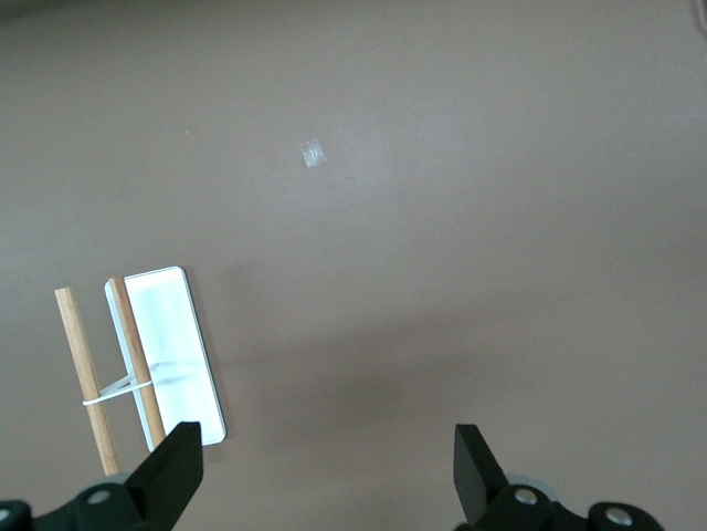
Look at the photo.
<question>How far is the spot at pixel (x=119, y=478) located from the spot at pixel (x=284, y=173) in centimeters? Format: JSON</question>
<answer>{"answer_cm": 38.3}</answer>
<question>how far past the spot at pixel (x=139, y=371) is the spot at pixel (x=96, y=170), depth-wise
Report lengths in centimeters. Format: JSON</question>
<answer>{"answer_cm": 9.2}</answer>
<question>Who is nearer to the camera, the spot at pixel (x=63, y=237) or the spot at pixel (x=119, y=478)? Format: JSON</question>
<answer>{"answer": "spot at pixel (x=119, y=478)"}</answer>
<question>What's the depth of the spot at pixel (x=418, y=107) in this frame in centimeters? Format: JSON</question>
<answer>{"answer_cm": 52.2}</answer>
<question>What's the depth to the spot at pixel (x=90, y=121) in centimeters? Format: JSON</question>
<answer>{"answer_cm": 53.8}</answer>
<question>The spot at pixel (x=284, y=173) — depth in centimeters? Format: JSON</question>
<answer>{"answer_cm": 53.6}</answer>
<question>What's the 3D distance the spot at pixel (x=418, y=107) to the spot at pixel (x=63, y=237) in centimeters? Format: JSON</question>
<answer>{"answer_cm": 48.5}</answer>
